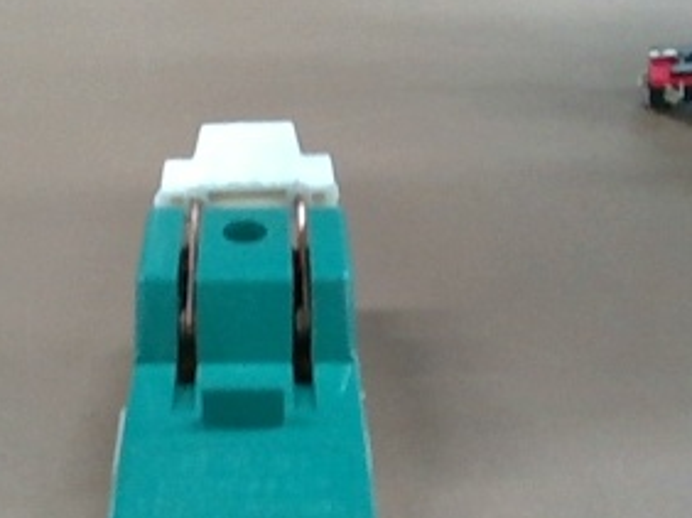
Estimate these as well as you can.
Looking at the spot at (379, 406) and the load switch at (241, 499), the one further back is the spot at (379, 406).
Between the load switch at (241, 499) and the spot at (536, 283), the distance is 0.14 metres.
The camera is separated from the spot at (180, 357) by 0.18 metres.
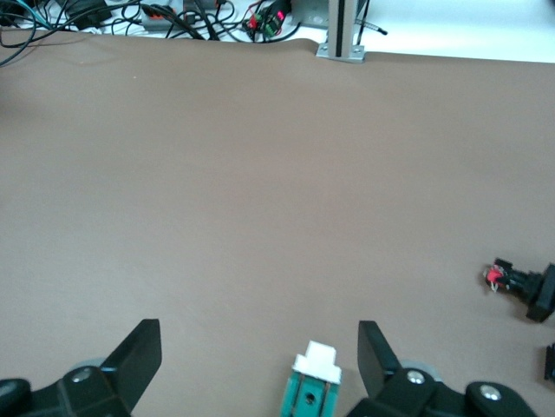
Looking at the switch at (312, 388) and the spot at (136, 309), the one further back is the spot at (136, 309).
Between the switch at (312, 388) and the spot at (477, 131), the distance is 0.41 metres.
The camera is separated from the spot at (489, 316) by 0.34 metres.
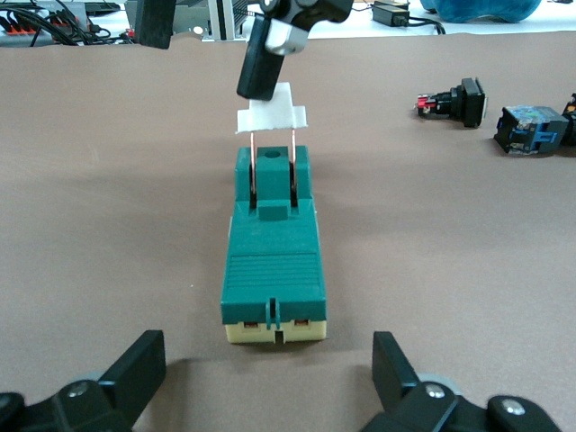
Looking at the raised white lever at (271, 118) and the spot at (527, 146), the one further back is the spot at (527, 146).
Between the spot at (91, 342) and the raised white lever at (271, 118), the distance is 0.15 metres.
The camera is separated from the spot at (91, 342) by 0.16 metres.
